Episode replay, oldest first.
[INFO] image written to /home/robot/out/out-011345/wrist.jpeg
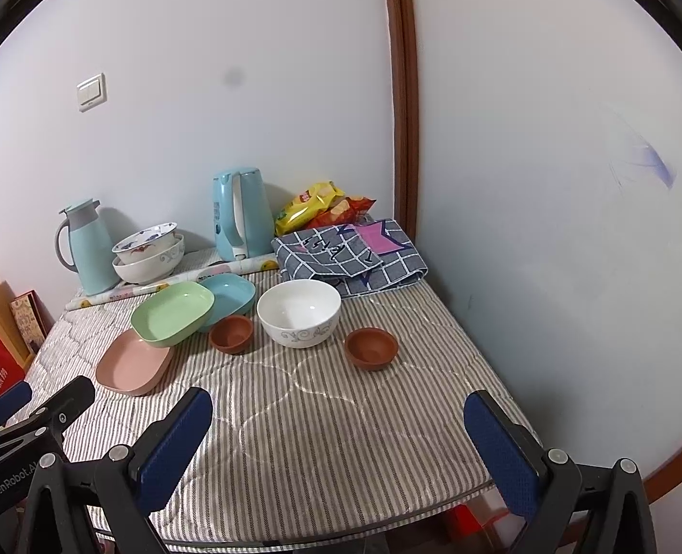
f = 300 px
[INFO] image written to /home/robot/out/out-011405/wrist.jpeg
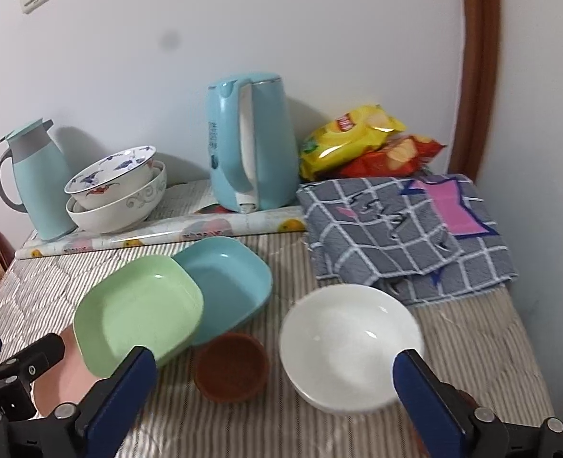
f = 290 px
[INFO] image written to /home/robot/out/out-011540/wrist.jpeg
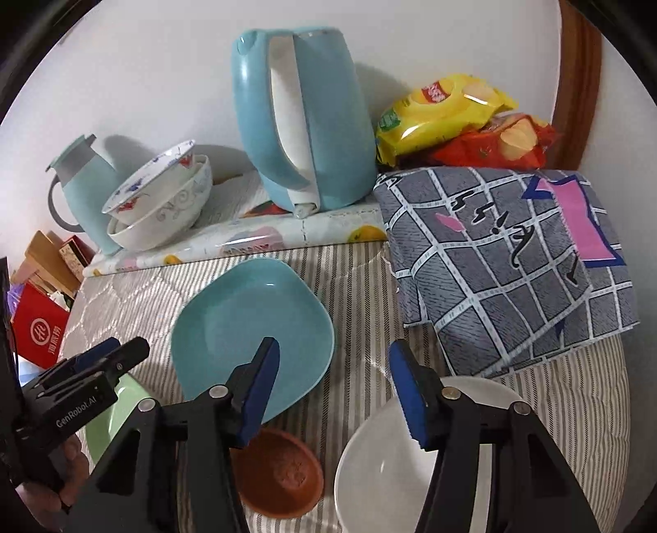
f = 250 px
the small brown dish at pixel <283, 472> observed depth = 14.4 cm
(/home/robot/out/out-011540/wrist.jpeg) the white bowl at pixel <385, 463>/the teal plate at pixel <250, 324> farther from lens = the teal plate
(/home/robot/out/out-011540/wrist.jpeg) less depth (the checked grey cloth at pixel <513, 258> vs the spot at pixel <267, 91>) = the spot at pixel <267, 91>
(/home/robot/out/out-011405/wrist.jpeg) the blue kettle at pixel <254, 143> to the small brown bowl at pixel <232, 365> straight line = 27.8 cm
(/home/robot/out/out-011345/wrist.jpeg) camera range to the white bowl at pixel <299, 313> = 45.8 cm
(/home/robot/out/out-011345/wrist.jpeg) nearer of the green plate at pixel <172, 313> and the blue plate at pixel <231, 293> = the green plate
